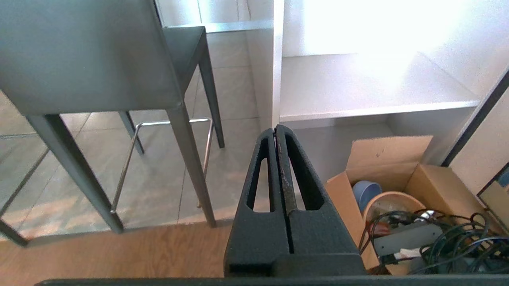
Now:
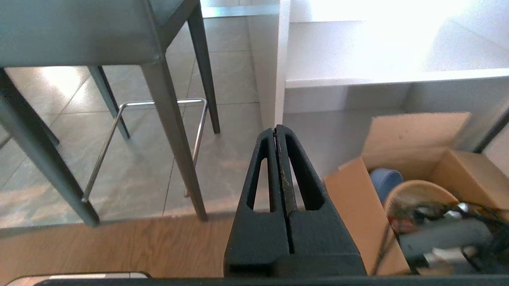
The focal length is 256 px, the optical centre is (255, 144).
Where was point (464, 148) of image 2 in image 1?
[433, 163]
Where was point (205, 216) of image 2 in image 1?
[214, 223]
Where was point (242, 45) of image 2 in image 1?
[243, 60]
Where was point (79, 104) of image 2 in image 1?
[96, 121]
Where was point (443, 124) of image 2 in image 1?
[412, 144]
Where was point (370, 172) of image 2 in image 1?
[353, 184]
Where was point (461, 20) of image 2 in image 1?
[428, 54]
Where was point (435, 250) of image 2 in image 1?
[402, 250]
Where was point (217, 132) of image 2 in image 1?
[222, 146]
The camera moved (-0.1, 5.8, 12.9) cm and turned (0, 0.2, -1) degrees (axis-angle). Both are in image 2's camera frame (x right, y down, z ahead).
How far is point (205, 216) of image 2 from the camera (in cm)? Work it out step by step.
Match in image 1: (214, 223)
Lens distortion: small
Corrected for the turn = (214, 223) rotated by (0, -0.2, 1) degrees = (212, 222)
Disparity in x = 212 − 205 = 7 px, too small to triangulate
Estimated depth ≈ 77.7 cm
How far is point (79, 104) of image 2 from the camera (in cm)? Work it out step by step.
Match in image 1: (96, 121)
Lens distortion: small
Corrected for the turn = (96, 121) rotated by (0, -0.2, 1) degrees = (95, 118)
Disparity in x = 95 − 79 = 16 px
Pixels from centre = 95 − 255 = -160 px
Depth = (focal length × move right − pixels from centre × move ahead) / disparity = (256 × (-0.1) − (-160) × 12.9) / 16 = (-25.6 − (-2064)) / 16 = 2038.4 / 16 = 127.4 cm
